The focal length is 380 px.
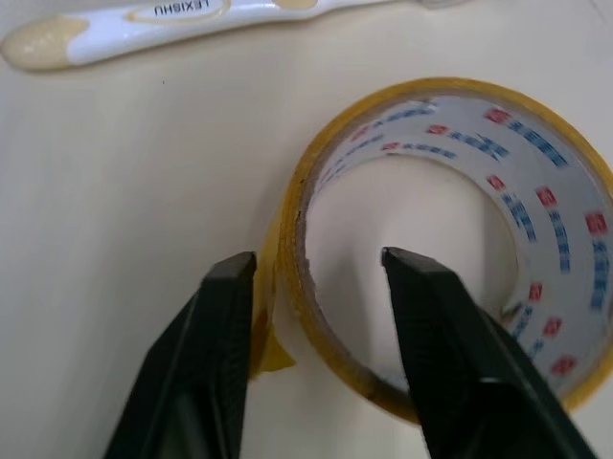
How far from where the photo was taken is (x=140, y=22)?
142 millimetres

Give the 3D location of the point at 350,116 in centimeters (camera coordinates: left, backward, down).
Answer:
(-1.3, -10.2, -3.1)

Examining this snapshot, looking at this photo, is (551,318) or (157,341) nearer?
(157,341)

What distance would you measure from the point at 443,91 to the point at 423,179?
0.127 feet

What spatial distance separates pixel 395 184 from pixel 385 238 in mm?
21

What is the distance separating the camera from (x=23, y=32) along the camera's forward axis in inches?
5.53

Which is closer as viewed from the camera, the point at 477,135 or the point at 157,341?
the point at 157,341

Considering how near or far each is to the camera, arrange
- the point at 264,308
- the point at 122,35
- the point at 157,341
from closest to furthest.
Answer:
the point at 157,341, the point at 264,308, the point at 122,35

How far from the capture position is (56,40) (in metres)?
0.139

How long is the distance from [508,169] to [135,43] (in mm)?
143

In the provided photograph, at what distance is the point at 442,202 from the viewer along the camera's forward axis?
5.42 inches

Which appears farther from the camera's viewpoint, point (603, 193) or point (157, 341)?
point (603, 193)

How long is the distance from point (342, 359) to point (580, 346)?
64 mm

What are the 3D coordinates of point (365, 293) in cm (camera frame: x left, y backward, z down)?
(-2.1, -12.3, 2.1)

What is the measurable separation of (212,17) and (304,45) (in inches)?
1.47

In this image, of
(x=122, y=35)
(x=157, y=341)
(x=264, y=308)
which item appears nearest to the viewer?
(x=157, y=341)

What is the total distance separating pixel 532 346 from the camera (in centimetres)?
10.9

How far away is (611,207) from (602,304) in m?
0.026

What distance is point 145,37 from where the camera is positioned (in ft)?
0.470

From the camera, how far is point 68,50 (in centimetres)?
14.1

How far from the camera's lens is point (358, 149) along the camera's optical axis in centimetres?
11.9

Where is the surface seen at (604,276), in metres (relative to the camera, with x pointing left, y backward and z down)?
(-0.081, -0.100, 0.013)

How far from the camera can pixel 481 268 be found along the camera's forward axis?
132 millimetres
